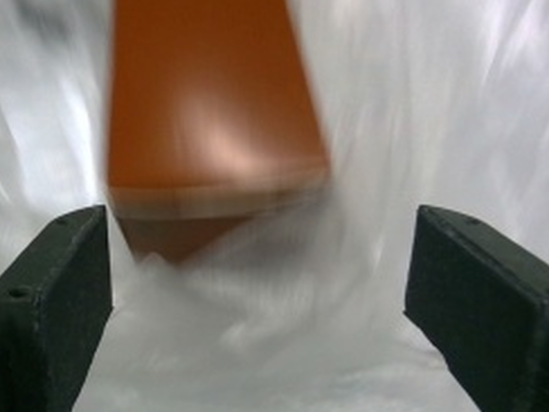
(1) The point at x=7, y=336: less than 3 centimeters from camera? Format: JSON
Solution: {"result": false}
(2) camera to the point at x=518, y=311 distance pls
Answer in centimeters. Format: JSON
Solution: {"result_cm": 7.5}
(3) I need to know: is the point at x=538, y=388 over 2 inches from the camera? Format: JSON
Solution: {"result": true}
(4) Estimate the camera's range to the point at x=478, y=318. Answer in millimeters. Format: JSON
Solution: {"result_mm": 83}
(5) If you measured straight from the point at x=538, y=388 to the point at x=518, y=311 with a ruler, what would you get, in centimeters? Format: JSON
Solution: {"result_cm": 1.1}
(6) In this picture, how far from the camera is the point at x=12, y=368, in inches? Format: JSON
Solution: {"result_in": 2.5}
